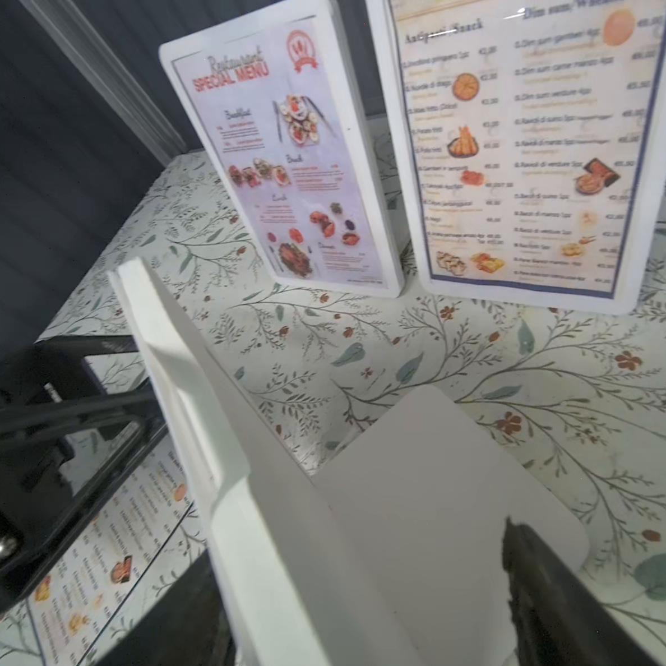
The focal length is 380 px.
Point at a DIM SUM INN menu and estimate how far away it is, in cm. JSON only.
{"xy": [528, 85], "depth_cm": 21.8}
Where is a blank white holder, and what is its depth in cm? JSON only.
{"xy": [390, 498], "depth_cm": 26.3}
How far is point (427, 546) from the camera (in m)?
0.240
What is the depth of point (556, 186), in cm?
24.5
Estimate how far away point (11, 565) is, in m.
0.136
